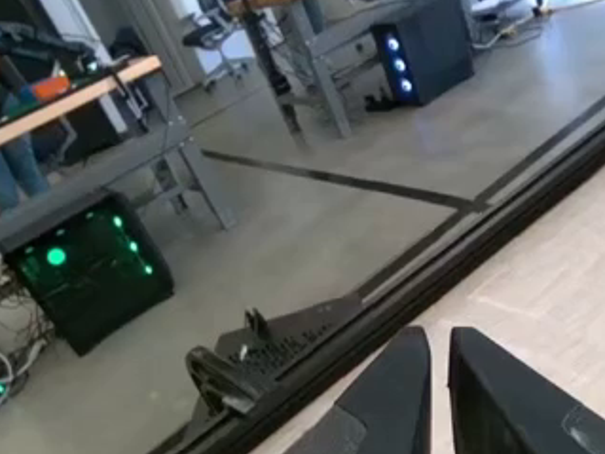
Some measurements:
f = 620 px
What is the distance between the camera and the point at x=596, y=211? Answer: 0.41 metres
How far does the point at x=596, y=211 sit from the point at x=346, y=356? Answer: 0.21 metres
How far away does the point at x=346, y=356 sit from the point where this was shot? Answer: 0.35 metres
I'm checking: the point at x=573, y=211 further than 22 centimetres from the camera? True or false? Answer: true
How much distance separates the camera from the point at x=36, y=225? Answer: 2.24 metres
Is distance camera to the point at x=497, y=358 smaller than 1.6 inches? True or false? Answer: false
